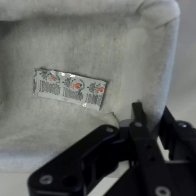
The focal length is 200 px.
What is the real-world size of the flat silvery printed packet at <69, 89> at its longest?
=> 8.4 cm
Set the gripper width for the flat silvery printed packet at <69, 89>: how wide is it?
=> 3.5 cm
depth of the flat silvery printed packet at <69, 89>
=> 23.5 cm
